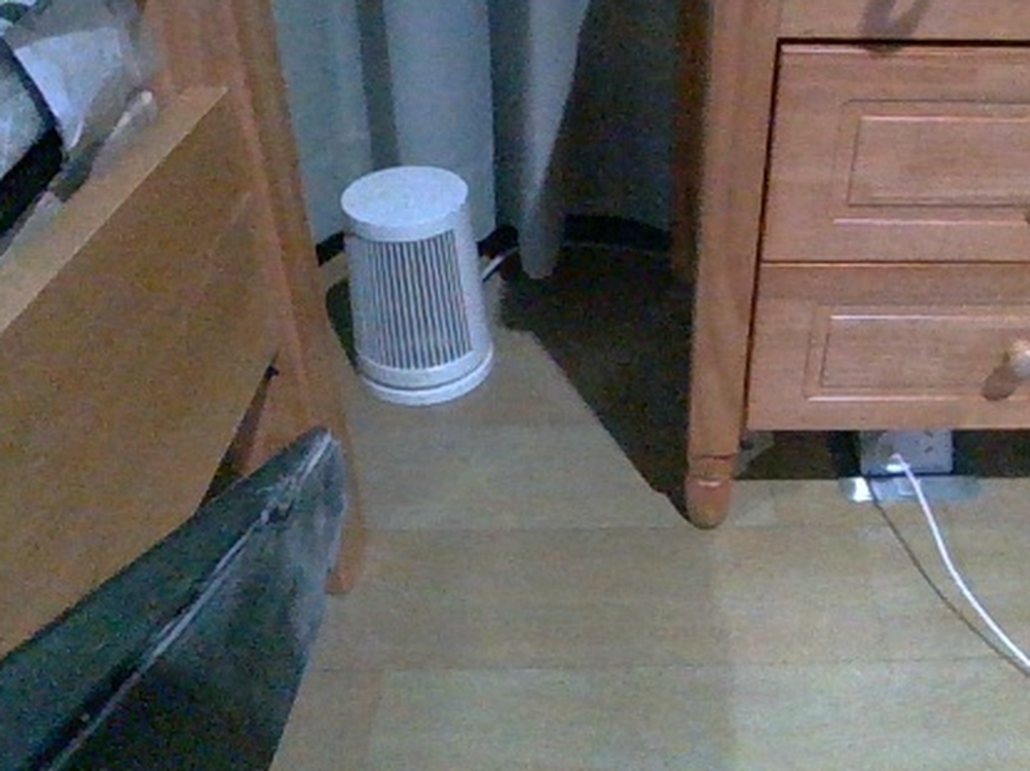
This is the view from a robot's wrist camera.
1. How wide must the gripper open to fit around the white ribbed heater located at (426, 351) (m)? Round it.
Roughly 0.11 m.
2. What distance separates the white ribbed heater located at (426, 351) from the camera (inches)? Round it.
Looks like 35 in.
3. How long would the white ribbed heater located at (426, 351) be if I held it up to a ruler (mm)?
I make the white ribbed heater located at (426, 351) about 213 mm.
